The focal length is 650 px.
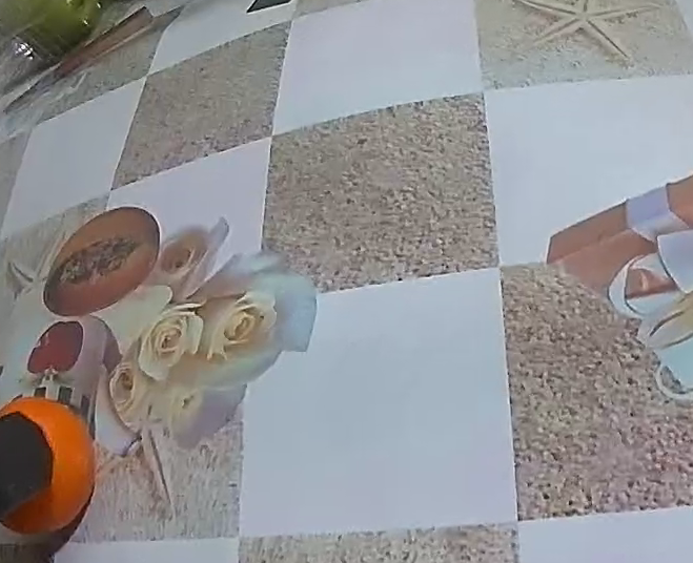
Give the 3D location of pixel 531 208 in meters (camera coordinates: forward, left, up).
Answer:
(0.158, -0.046, 0.020)

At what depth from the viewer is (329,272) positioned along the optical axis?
17.1 centimetres

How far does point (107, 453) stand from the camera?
17.1 cm

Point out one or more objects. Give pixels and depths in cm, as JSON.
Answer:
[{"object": "bench", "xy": [387, 405], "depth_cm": 14.6}]

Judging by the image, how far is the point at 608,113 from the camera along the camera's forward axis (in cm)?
16.6

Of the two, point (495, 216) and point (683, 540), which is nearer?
point (683, 540)

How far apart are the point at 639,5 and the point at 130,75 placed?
0.20 m

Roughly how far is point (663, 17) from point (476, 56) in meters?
0.06

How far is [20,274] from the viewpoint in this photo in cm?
22.9

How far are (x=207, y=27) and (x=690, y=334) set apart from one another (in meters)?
0.23

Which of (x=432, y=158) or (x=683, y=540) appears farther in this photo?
(x=432, y=158)

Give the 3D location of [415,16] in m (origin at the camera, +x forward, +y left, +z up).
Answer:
(0.214, -0.020, 0.095)

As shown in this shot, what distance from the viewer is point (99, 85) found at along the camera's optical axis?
0.27 m

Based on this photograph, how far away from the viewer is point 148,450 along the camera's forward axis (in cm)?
16.6

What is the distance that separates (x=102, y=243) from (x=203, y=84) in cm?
7.0

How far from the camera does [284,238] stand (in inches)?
7.20

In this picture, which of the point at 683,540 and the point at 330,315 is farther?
the point at 330,315

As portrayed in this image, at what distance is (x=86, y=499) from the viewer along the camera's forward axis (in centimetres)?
16.1
